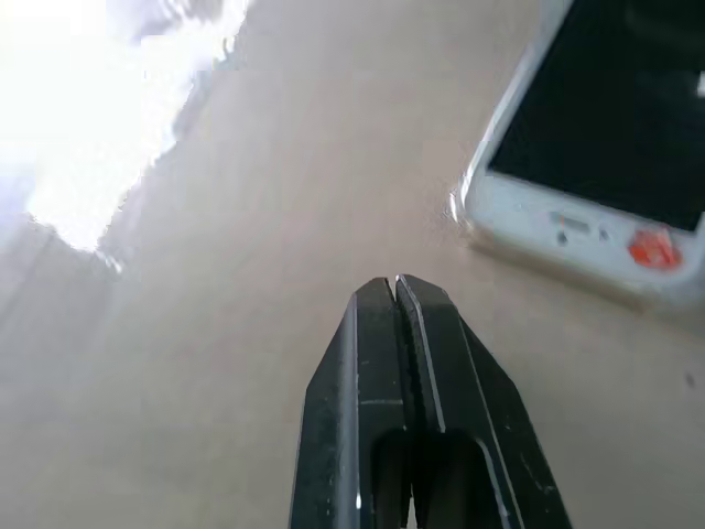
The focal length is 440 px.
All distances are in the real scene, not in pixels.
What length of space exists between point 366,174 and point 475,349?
0.272 ft

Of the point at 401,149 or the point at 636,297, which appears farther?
the point at 401,149

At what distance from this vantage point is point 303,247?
0.132 meters

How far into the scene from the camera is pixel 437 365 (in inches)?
2.52

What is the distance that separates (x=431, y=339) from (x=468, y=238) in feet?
0.196

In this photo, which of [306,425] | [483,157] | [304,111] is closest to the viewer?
[306,425]

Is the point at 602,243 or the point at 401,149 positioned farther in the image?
the point at 401,149

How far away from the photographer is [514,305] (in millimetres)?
110

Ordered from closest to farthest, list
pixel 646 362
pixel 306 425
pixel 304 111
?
1. pixel 306 425
2. pixel 646 362
3. pixel 304 111

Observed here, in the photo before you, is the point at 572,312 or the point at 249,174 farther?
the point at 249,174

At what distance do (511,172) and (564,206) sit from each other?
0.017 meters

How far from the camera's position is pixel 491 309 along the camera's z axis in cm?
11.1

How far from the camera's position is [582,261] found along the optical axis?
11.0 centimetres

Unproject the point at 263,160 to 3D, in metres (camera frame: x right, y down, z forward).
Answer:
(-0.031, -0.037, 0.152)

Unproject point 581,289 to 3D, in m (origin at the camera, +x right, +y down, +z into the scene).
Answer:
(0.058, 0.006, 0.110)

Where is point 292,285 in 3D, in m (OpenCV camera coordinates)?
(-0.017, 0.006, 0.126)

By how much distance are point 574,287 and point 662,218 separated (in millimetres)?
28

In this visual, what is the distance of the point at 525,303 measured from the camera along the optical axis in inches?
4.34

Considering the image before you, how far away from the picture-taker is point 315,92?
16.0 centimetres

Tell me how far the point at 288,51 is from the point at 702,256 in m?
0.155

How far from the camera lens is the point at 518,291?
0.112m

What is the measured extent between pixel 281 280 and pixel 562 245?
7.8 centimetres

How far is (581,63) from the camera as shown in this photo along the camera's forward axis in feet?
0.425
